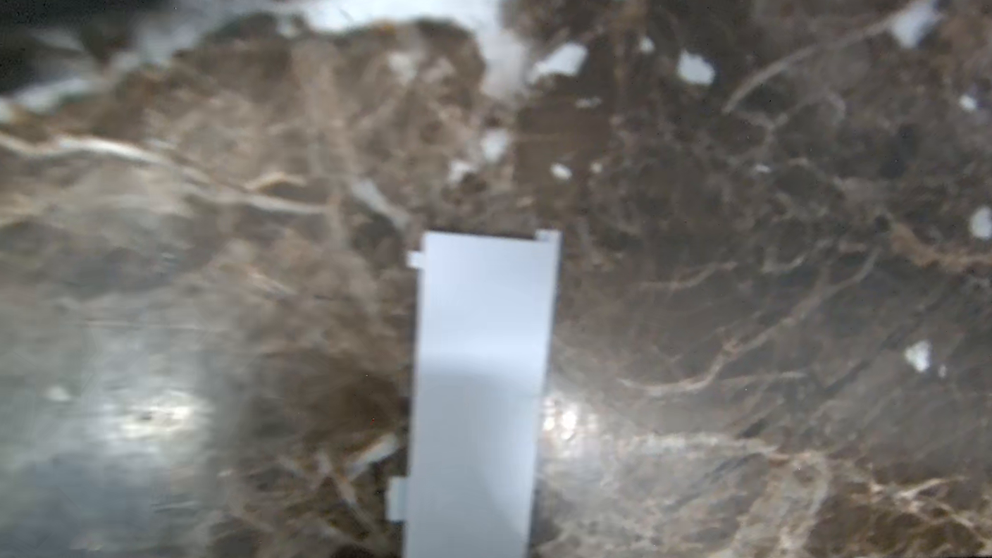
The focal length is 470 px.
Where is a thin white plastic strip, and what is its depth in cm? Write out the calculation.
Position in the image: (490, 280)
Edges: (408, 480), (534, 485)
Size in pixels = sqrt((534 - 408)^2 + (485 - 480)^2) = 126 px
Real size ≈ 2.4 cm
Depth = focal length * real size / size in pixels = 470 * 2.4 / 126 = 9.0 cm
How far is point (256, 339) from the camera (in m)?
0.09
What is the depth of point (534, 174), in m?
0.08
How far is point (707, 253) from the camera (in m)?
0.09
